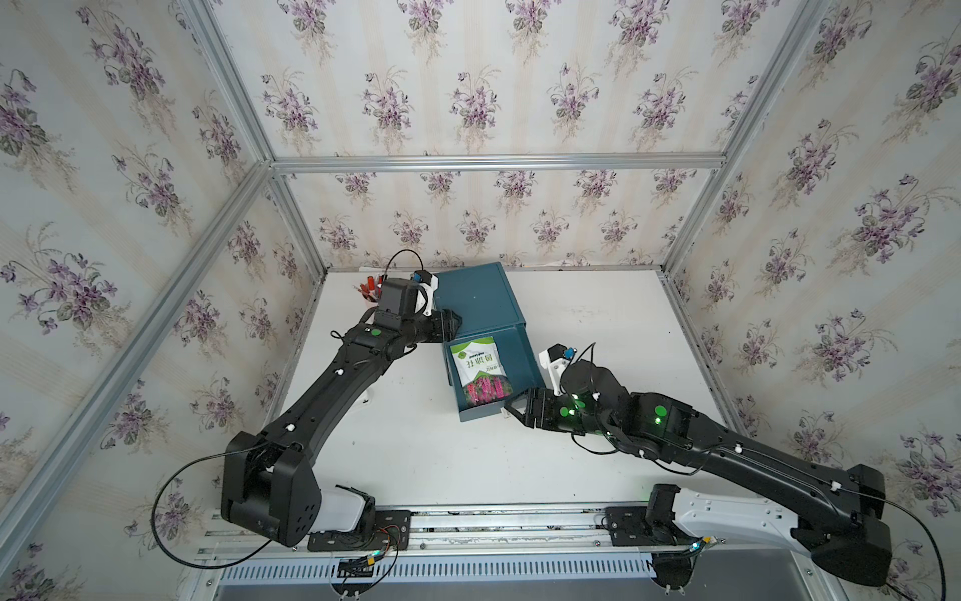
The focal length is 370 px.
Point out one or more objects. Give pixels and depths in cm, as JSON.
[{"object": "teal drawer cabinet", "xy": [484, 298], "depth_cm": 86.1}, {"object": "aluminium mounting rail", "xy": [640, 529], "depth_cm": 74.2}]
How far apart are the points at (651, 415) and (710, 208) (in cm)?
82.9
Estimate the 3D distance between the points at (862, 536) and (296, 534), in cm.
62.2
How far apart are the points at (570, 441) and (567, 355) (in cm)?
33.0
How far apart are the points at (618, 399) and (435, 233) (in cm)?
81.1
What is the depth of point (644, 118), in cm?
91.2
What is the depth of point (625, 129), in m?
0.934
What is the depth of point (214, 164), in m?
0.786
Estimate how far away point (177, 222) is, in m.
0.690
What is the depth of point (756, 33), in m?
0.775
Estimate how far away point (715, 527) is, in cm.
57.5
